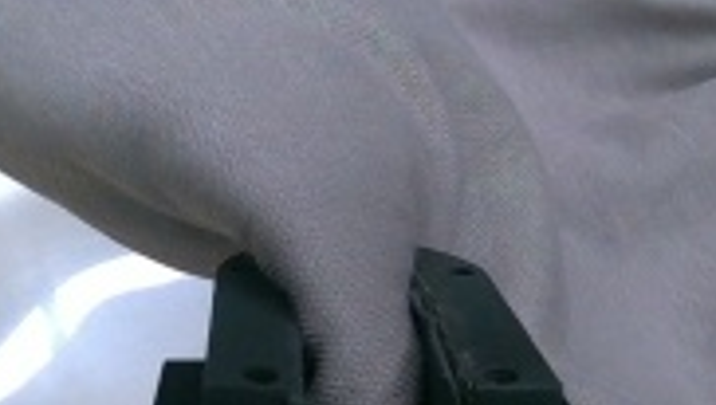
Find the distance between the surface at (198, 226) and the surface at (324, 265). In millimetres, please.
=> 21 millimetres
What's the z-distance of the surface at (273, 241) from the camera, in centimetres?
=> 9.2 centimetres
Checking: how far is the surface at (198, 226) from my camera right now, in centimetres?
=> 10.4 centimetres
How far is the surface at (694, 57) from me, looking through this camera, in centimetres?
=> 18.4 centimetres
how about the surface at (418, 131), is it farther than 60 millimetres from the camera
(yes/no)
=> Yes
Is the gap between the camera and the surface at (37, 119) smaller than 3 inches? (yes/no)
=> No
